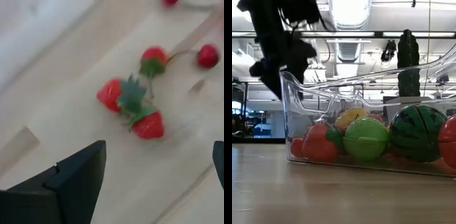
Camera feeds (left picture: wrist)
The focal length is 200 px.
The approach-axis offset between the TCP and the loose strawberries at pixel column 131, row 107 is 8.3 centimetres.
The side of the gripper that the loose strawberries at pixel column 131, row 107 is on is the left.
